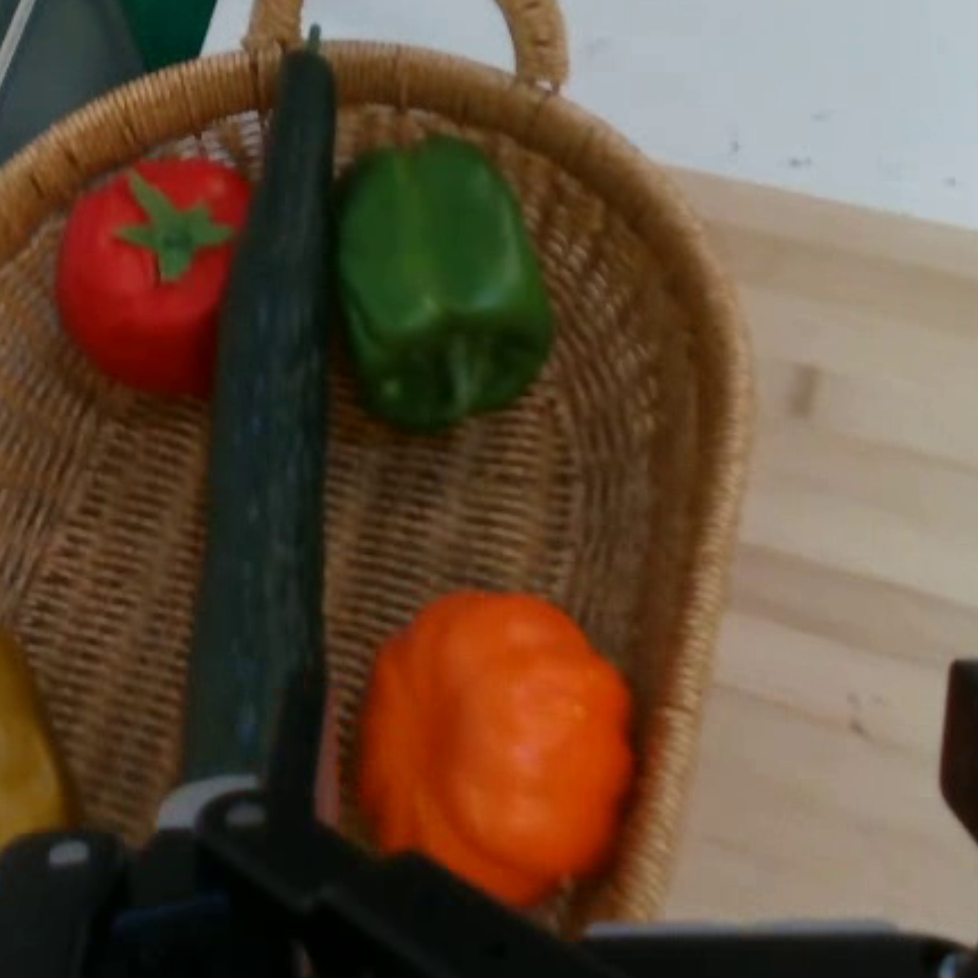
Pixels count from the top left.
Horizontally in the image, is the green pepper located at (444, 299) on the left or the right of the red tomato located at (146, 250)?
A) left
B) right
B

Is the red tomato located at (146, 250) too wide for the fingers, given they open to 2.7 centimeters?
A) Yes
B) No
A

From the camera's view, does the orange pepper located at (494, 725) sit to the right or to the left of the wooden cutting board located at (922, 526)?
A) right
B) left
B

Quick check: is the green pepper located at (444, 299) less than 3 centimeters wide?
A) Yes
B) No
B

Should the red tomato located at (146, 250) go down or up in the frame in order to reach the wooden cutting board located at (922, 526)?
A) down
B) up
A

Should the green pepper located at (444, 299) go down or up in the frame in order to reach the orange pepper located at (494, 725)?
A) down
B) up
A

